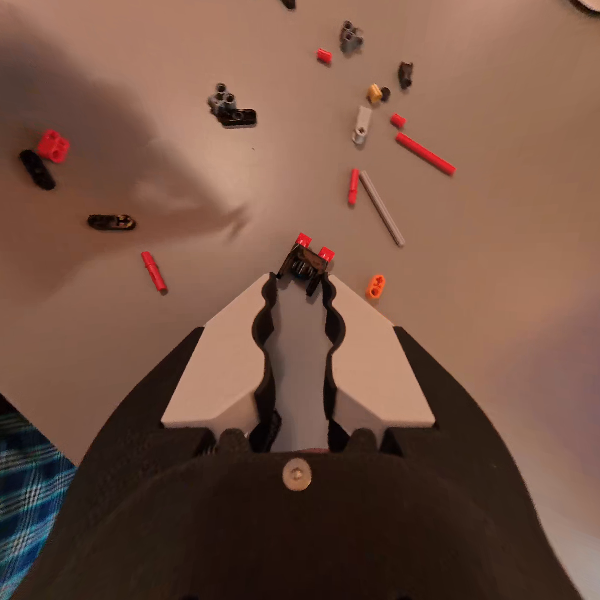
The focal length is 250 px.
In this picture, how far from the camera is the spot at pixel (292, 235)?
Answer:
About 0.161 m.
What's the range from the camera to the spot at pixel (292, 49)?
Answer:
About 0.173 m.
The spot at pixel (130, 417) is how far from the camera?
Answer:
About 0.063 m.
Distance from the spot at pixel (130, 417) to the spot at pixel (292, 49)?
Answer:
About 0.233 m.
